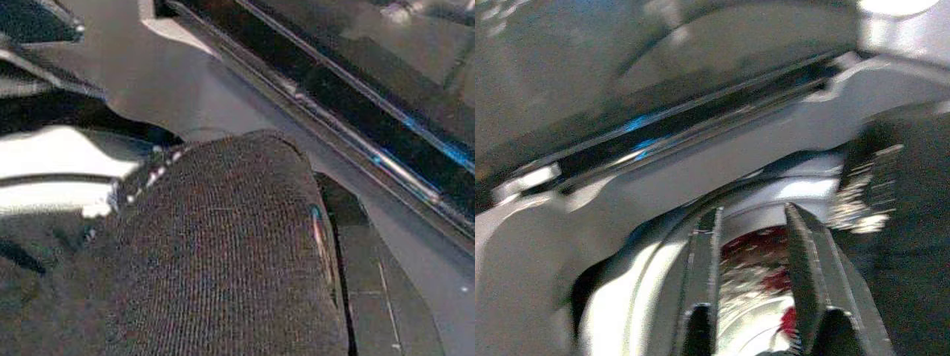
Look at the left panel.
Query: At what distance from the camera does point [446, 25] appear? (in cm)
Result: 29.0
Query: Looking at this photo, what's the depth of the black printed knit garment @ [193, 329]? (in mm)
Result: 67
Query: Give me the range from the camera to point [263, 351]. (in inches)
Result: 2.6
